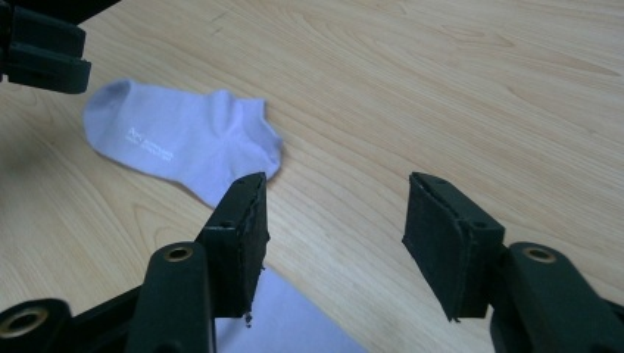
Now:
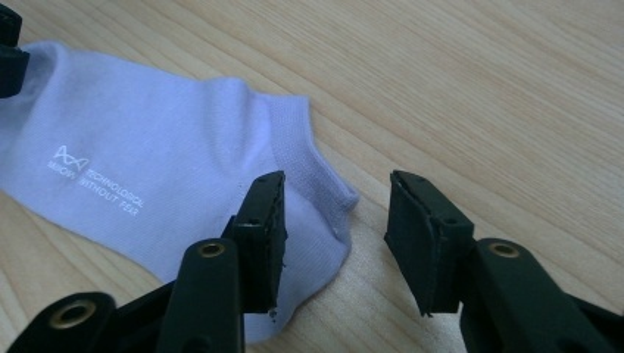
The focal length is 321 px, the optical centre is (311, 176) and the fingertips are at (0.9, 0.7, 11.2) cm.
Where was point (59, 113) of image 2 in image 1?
[131, 112]
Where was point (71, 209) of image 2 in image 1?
[136, 158]
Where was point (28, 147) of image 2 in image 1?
[115, 129]
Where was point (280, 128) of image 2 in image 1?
[248, 114]
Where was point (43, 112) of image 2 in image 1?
[123, 112]
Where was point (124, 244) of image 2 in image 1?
[163, 174]
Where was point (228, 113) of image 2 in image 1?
[220, 107]
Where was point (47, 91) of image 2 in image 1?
[125, 102]
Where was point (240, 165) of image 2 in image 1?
[226, 132]
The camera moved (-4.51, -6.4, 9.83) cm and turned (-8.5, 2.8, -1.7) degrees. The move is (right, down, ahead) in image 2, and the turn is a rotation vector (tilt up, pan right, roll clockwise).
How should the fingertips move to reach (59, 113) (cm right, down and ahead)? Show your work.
Same point in image 1: (131, 112)
Lens distortion: small
Corrected for the turn = (131, 112) rotated by (8.5, -2.8, 1.7) degrees = (104, 52)
Shift in y = 52 − 113 = -61 px
Pixels from centre = 52 − 176 = -124 px
Depth = (focal length × move down − pixels from centre × move ahead) ÷ shift = (321 × (-6.4) − (-124) × 9.83) ÷ (-61) = (-2054.4 − (-1218.92)) ÷ (-61) = -835.48 ÷ (-61) = 13.7 cm
Right of the camera = (x − centre x) × depth ÷ focal length = (59 − 311) × 13.7 ÷ 321 = -10.8 cm
Down from the camera = (y − centre y) × depth ÷ focal length = (113 − 176) × 13.7 ÷ 321 = -2.7 cm
From the fingertips = (right, down, depth) − fingertips = (-10.8, -2.7, 13.7) − (0.9, 0.7, 11.2) = (-11.7, -3.4, 2.5) cm
Between the fingers? no
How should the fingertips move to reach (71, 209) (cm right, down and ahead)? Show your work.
Same point in image 1: (136, 158)
Lens distortion: small
Corrected for the turn = (136, 158) rotated by (8.5, -2.8, 1.7) degrees = (112, 102)
Shift in y = 102 − 209 = -107 px
Pixels from centre = 102 − 176 = -74 px
Depth = (focal length × move down − pixels from centre × move ahead) ÷ shift = (321 × (-6.4) − (-74) × 9.83) ÷ (-107) = (-2054.4 − (-727.42)) ÷ (-107) = -1326.98 ÷ (-107) = 12.4 cm
Right of the camera = (x − centre x) × depth ÷ focal length = (71 − 311) × 12.4 ÷ 321 = -9.3 cm
Down from the camera = (y − centre y) × depth ÷ focal length = (209 − 176) × 12.4 ÷ 321 = 1.3 cm
From the fingertips = (right, down, depth) − fingertips = (-9.3, 1.3, 12.4) − (0.9, 0.7, 11.2) = (-10.2, 0.6, 1.2) cm
Between the fingers? no
